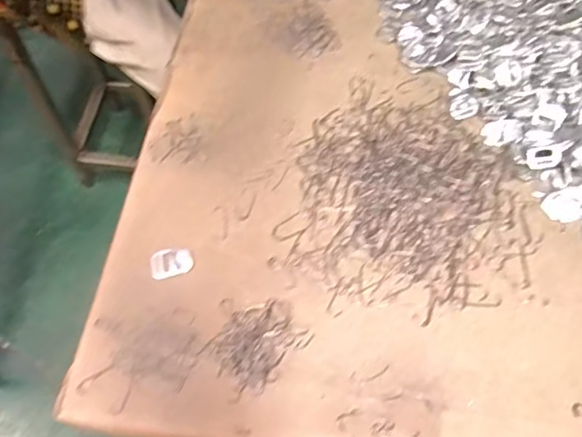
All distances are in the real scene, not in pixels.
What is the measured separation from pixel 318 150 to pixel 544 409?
13.14 inches

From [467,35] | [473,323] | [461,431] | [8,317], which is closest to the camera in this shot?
[461,431]

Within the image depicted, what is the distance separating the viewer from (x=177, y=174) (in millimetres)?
546

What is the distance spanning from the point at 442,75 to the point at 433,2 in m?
0.115

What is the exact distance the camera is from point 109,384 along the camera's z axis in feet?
1.458

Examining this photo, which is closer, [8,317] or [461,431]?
[461,431]

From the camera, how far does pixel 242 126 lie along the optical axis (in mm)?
581

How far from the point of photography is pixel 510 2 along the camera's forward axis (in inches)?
23.68

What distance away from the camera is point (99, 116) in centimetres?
145.5

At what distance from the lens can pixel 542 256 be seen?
0.502m

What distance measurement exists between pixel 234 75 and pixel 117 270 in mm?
278

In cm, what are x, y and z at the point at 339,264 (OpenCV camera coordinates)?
(4.9, 4.6, 49.8)

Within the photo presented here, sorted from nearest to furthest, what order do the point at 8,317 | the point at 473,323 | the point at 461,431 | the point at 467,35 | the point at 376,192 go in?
the point at 461,431
the point at 473,323
the point at 376,192
the point at 467,35
the point at 8,317

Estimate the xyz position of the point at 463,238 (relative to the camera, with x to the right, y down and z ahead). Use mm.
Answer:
(176, 21, 509)

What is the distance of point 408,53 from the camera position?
621 millimetres

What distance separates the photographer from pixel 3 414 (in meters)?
1.157

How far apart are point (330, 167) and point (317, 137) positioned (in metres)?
0.044

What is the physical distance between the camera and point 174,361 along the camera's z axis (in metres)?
0.452

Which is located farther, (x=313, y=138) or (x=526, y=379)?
(x=313, y=138)

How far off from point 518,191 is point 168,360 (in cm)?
39.8

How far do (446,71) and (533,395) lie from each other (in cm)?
37.4

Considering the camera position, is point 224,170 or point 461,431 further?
point 224,170

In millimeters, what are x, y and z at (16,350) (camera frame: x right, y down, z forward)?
(-681, 327, 1234)
